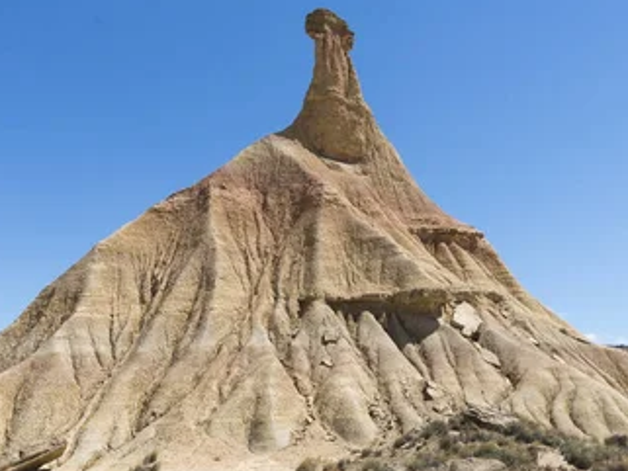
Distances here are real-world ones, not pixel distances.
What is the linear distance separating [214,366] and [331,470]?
587 inches

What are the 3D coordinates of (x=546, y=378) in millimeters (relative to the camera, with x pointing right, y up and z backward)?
(11769, -7206, -39729)

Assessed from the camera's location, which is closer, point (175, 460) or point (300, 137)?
point (175, 460)

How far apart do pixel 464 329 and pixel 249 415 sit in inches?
559

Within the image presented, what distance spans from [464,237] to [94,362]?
26.4 metres

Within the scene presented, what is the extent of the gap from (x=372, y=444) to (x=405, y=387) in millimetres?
5625

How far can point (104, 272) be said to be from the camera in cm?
4572

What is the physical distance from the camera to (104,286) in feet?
148

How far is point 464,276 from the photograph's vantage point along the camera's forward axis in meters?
50.9

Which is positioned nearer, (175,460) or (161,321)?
(175,460)

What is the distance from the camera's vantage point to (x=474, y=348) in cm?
4162

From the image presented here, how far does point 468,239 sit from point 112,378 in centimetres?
2651

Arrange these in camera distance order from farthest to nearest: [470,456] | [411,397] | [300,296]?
[300,296], [411,397], [470,456]

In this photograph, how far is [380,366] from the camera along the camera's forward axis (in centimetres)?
3915

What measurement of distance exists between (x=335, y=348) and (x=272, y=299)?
6035 mm

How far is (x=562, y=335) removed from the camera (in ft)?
158

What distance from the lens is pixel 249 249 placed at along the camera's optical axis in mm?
48574

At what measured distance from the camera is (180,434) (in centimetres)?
3346

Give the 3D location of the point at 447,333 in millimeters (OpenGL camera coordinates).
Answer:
(7151, -5244, -42166)

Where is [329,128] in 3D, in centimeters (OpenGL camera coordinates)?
(117, 792, -5722)

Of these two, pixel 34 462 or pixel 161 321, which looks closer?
pixel 34 462

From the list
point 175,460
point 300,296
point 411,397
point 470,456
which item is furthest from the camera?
point 300,296

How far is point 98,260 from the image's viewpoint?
4626 cm
